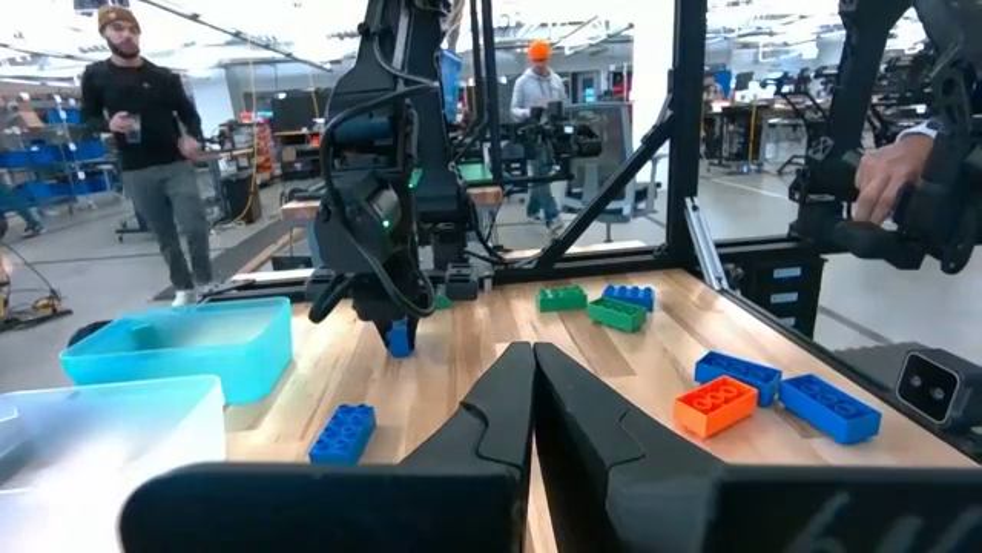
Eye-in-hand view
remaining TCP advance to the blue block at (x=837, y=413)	214 millimeters
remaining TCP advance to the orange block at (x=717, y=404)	234 millimeters
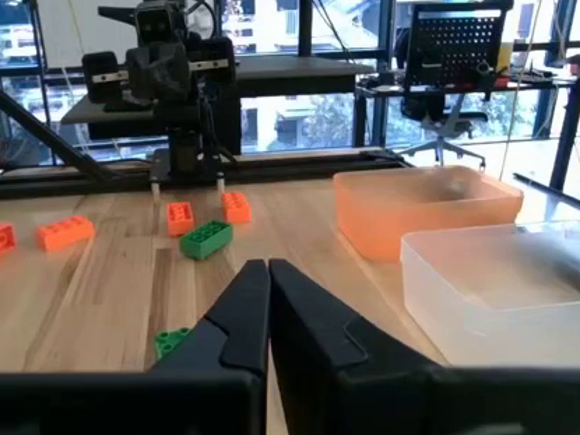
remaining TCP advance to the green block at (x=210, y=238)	376 millimeters
